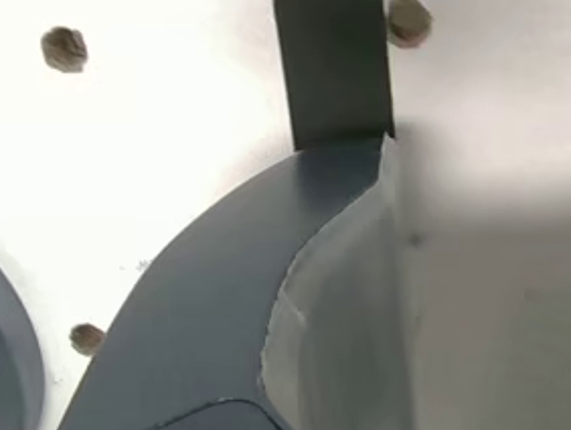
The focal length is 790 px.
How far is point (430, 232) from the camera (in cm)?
16.5
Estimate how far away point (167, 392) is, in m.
0.08
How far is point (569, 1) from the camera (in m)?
0.14
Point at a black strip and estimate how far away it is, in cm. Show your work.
Location: (329, 15)
Edges: (282, 63), (387, 55)
Span in pixels = √((387 − 282)² + (63 − 55)²) = 105 px
True span ≈ 2.0 cm
Depth = focal length × true span ÷ span in pixels = 790 × 2.0 ÷ 105 = 15.0 cm
